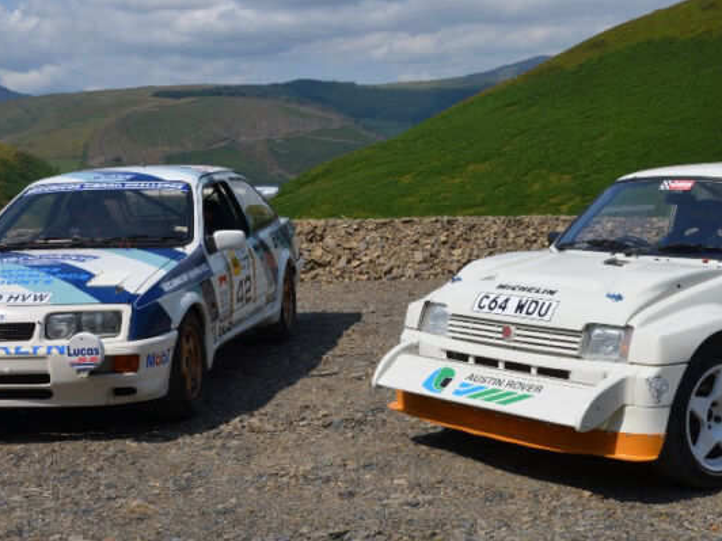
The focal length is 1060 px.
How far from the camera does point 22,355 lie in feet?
22.8

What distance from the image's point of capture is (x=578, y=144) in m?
48.5

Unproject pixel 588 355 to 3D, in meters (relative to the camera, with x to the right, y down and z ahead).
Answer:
(1.20, 0.45, 5.58)

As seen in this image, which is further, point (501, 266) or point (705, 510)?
point (501, 266)

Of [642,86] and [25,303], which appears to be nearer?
[25,303]

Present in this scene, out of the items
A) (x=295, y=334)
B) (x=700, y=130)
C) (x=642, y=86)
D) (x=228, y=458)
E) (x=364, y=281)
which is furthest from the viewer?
(x=642, y=86)

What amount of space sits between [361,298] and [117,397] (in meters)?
7.82

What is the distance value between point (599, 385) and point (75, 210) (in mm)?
5053

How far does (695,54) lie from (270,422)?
53308 mm

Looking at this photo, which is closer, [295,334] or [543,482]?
[543,482]

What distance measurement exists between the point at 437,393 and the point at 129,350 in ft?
6.97

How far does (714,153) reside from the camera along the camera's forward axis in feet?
140

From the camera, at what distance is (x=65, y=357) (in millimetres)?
6926

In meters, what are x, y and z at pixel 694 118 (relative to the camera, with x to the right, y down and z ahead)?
(15.21, -6.93, 47.22)

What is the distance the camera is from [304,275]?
1770cm

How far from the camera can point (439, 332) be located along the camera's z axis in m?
6.43

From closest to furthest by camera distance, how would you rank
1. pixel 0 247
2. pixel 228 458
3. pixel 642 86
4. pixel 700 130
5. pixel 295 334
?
pixel 228 458 → pixel 0 247 → pixel 295 334 → pixel 700 130 → pixel 642 86

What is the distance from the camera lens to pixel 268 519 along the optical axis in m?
5.43

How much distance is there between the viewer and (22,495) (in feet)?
19.7

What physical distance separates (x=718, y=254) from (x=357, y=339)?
5.41 meters

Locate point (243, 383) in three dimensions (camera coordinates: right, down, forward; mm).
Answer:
(-971, 937, 9126)

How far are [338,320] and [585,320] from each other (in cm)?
711

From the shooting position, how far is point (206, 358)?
26.8 feet
